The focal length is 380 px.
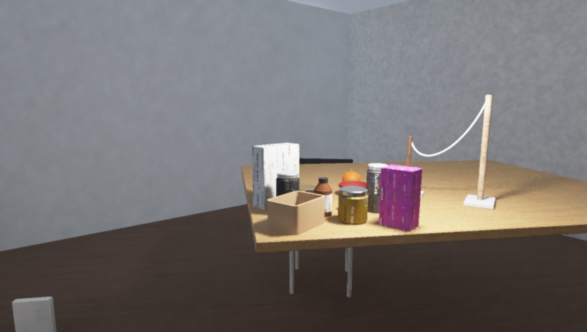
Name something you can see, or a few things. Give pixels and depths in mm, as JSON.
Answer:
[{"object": "bin", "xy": [295, 214], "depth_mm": 1004}, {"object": "jar", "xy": [352, 205], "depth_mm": 1089}, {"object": "box", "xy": [400, 197], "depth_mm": 1052}]

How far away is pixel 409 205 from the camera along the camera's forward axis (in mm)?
1037

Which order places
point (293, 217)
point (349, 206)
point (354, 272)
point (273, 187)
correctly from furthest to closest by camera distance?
point (354, 272)
point (273, 187)
point (349, 206)
point (293, 217)

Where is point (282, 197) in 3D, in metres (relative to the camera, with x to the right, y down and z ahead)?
(-0.031, 0.092, 1.111)

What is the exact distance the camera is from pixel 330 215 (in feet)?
3.897

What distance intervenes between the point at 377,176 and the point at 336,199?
0.242 metres

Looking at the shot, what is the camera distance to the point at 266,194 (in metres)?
1.245

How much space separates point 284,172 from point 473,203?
65.8 cm

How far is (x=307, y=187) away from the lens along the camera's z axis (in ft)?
5.164

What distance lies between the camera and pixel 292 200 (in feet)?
3.776

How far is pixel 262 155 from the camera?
1.224m

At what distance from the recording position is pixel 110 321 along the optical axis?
218.4 cm

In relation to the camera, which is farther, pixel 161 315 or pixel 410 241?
pixel 161 315

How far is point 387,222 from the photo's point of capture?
3.571 feet

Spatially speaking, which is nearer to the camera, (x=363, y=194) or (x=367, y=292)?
(x=363, y=194)

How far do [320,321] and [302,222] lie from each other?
1401 millimetres

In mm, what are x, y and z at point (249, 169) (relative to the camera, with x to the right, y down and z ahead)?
(-233, 17, 2013)

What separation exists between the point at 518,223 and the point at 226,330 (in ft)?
5.304
